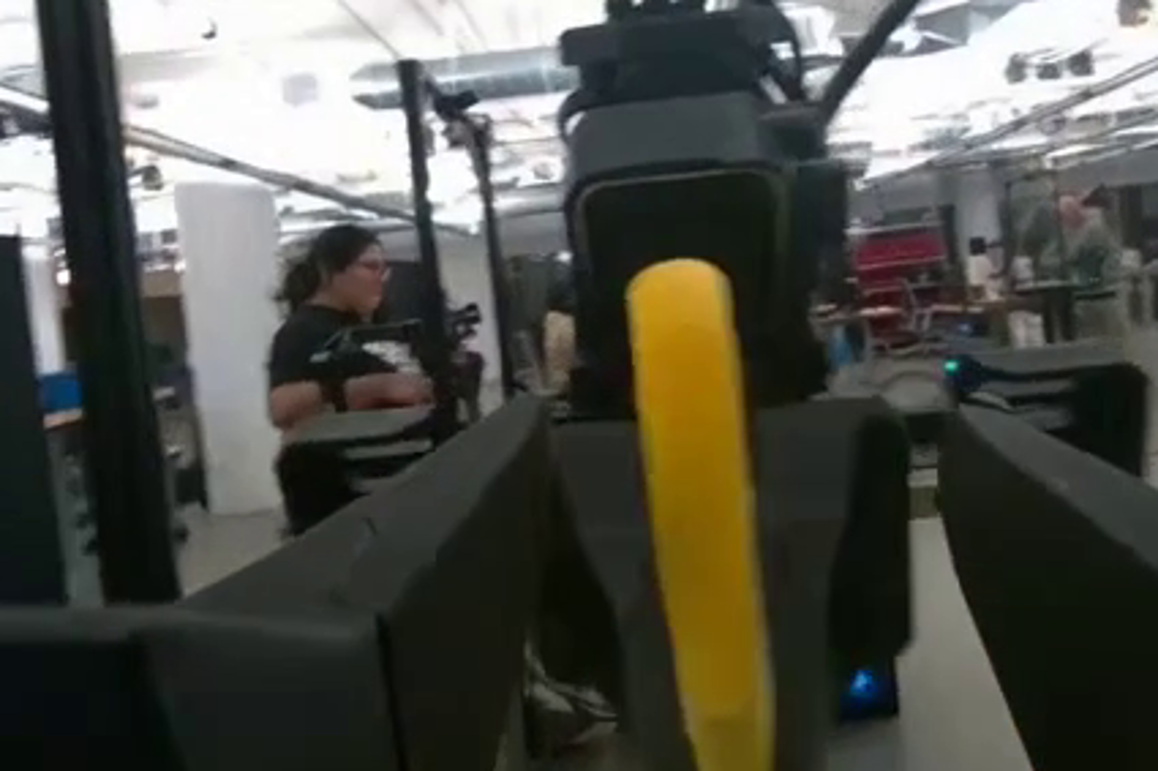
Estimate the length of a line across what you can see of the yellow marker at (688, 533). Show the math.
Physical span ~ 1.2 cm
Opposite edges: (653, 537), (753, 526)
Span in pixels = sqrt((753 - 653)**2 + (537 - 526)**2) = 101 px
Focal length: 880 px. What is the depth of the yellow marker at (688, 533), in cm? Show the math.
Depth = focal length * physical span / span in pixels = 880 * 1.2 / 101 = 10.5 cm
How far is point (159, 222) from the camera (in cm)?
494.0
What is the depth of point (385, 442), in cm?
20.0
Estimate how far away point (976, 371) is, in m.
0.198
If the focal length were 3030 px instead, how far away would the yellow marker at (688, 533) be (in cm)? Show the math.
Depth = focal length * physical span / span in pixels = 3030 * 1.2 / 101 = 36.0 cm
